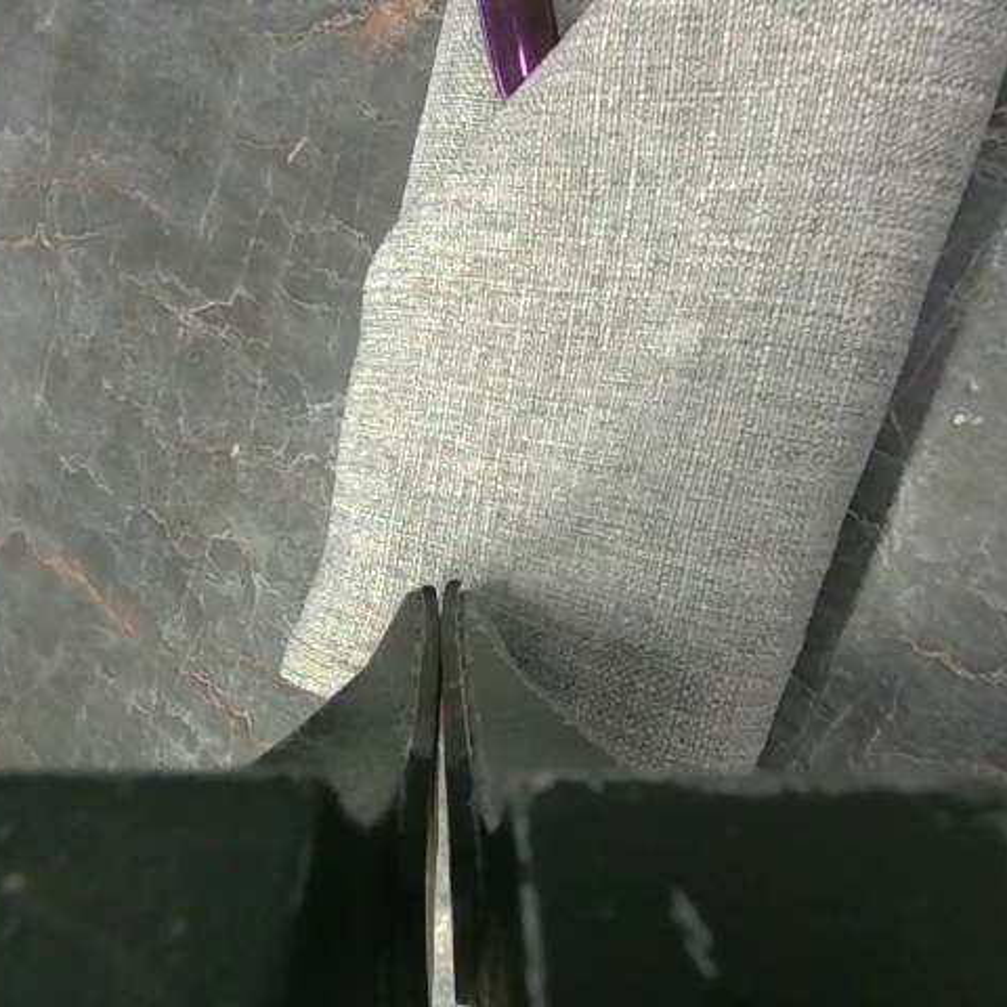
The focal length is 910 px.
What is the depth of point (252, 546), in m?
0.218
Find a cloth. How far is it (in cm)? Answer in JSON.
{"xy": [645, 284], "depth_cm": 13.1}
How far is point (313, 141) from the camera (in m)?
0.207
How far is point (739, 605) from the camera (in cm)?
12.8
